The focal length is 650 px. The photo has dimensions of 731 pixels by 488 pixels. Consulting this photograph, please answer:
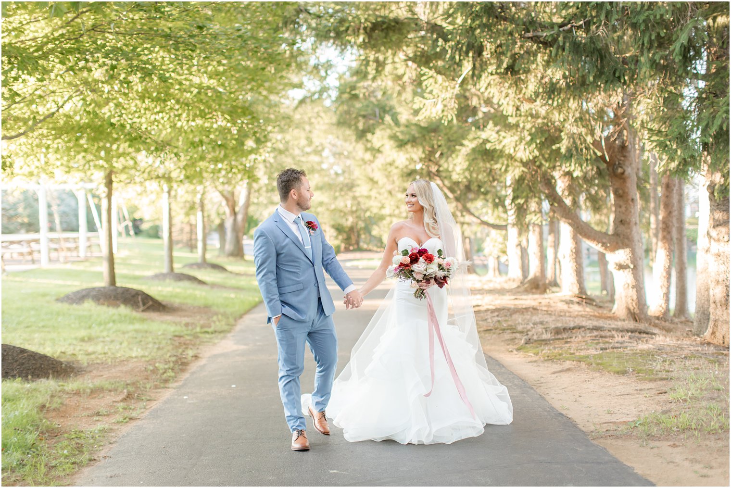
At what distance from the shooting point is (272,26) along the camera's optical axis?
12.4m

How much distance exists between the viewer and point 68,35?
27.6 feet

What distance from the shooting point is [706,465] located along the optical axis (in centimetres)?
499

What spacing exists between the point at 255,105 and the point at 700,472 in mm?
16186

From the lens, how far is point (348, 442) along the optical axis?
5969 millimetres

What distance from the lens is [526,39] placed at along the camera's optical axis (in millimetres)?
10430

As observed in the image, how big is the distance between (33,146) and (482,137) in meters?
8.91

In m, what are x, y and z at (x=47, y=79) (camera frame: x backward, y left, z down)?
(-9.05, 4.42, -2.28)

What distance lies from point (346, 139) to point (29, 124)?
23.5 m

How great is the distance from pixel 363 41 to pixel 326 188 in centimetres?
3576

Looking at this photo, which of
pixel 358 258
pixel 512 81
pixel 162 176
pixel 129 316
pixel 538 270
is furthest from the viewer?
pixel 358 258

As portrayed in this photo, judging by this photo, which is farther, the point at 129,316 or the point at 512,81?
the point at 129,316

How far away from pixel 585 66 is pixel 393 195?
17269 mm

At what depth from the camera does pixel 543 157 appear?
1317 centimetres

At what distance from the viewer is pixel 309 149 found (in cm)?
4197

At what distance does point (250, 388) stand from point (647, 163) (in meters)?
17.6

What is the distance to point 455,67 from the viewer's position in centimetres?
1243

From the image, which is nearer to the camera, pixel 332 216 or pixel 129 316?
pixel 129 316

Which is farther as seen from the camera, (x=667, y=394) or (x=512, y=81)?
(x=512, y=81)

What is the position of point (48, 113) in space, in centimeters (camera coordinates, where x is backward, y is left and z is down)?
(-998, 485, -199)

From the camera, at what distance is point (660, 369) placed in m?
8.39

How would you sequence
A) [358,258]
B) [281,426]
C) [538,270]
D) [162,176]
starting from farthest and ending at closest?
1. [358,258]
2. [538,270]
3. [162,176]
4. [281,426]

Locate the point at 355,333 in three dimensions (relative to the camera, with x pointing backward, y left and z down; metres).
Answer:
(-13.42, 0.20, 1.85)
